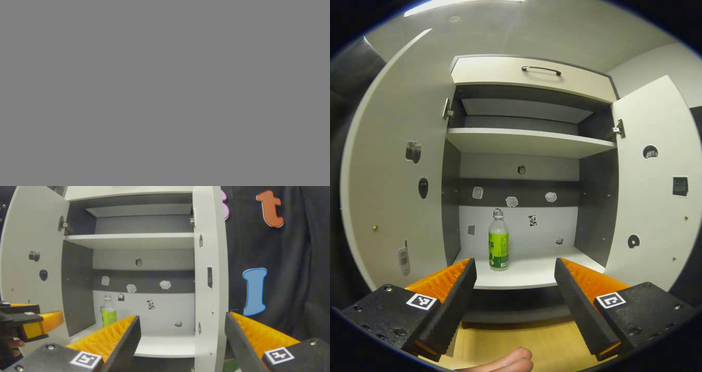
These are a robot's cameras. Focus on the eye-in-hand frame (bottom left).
**Question:** Of the two, the bottle @ 108,313 and pixel 187,195, which is closest to the camera?
**Answer:** pixel 187,195

**Question:** Which one is more in the foreground, pixel 156,194 or pixel 91,290?
**Answer:** pixel 156,194

**Question:** Would you say pixel 270,188 lies more than 40 cm from where the camera is?
**Answer:** yes

